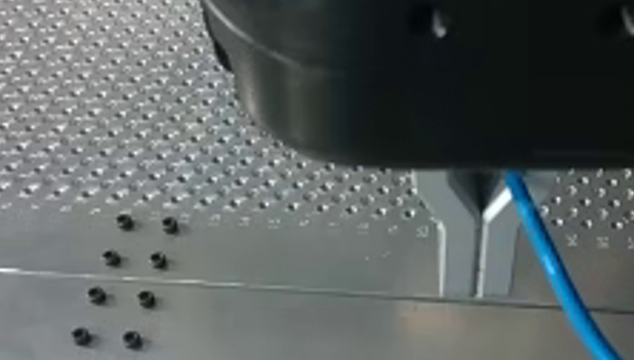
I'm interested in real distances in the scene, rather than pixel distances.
Pixel (132, 272) and pixel (218, 167) sit about 10.3 cm from each other.
The estimated depth of pixel (184, 18) from the camera is 74.9 cm.
The depth at pixel (261, 310) is 53.6 cm.
Pixel (218, 167) has a depth from the camera of 62.5 cm.
A straight line from pixel (241, 230) to pixel (509, 304) would be 18.4 cm long.
